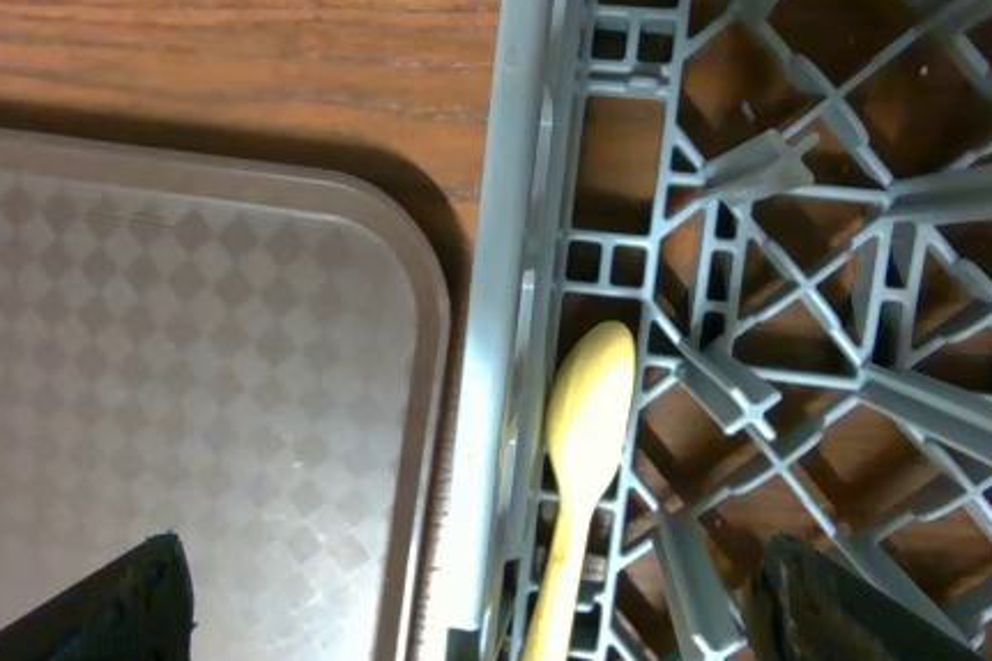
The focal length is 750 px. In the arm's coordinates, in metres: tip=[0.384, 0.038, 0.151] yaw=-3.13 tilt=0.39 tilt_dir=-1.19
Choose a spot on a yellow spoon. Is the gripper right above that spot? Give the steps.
Yellow spoon: pixel (590, 401)
Going straight down, the gripper lands at: (508, 474)
Offset right in the image ~ 0.018 m
Offset up in the image ~ 0.006 m
Image right, in the arm's axes = (cos(yaw), sin(yaw)) = (cos(-3.13), sin(-3.13)) = (-1.000, -0.012)
Image up, in the arm's axes = (-sin(yaw), cos(yaw)) = (0.012, -1.000)
Move = offset right * image right + offset up * image up = 0.018 * (-1.000, -0.012) + 0.006 * (0.012, -1.000) = (-0.018, -0.006) m
Target = tip + move = (0.384, 0.038) + (-0.018, -0.006) = (0.366, 0.032) m
Distance to move = sqrt((-0.018)**2 + (-0.006)**2) = 0.019 m
Lined up (within 0.02 m)? 0.019 < 0.02, so yes
